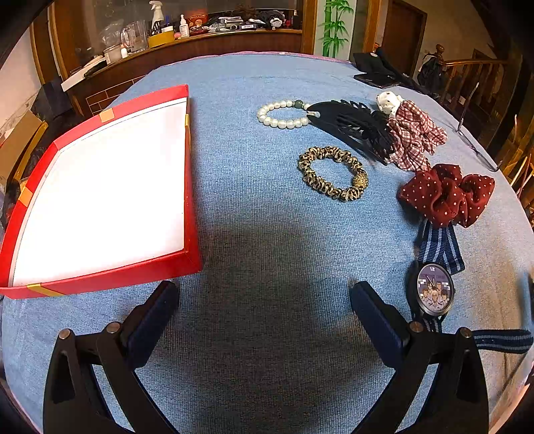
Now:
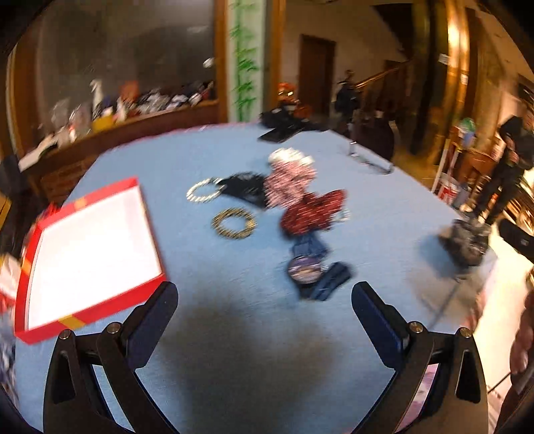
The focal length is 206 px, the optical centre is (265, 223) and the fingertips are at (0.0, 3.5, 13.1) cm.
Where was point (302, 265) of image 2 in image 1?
[431, 278]
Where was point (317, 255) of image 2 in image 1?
[449, 265]
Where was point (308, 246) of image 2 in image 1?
[440, 247]
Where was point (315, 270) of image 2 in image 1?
[445, 293]
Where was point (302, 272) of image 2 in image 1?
[430, 292]
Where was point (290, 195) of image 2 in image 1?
[413, 155]
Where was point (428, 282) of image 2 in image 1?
out of view
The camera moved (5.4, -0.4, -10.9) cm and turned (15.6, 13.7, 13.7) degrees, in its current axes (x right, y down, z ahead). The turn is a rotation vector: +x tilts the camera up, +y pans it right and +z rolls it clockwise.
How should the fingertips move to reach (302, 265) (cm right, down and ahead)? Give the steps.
Match in image 1: (431, 278)
Lens distortion: too large to triangulate
Depth by eye ~ 22.3 cm
Right of the camera = (x - centre x) * depth / focal length = (302 - 265) * 22.3 / 206 = 4.0 cm
Down from the camera = (y - centre y) * depth / focal length = (265 - 223) * 22.3 / 206 = 4.5 cm
Offset = (right, down, depth) - fingertips = (4.0, 4.5, 22.3) - (0.0, 3.5, 13.1) = (4.0, 1.0, 9.2) cm
If I closed now, would that point be between the fingertips? no
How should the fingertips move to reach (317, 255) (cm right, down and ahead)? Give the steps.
Match in image 1: (449, 265)
Lens distortion: too large to triangulate
Depth by eye ~ 23.0 cm
Right of the camera ~ 5.9 cm
Down from the camera ~ 3.7 cm
Offset = (right, down, depth) - fingertips = (5.9, 3.7, 23.0) - (0.0, 3.5, 13.1) = (5.9, 0.2, 9.9) cm
If I closed now, would that point be between the fingertips? no
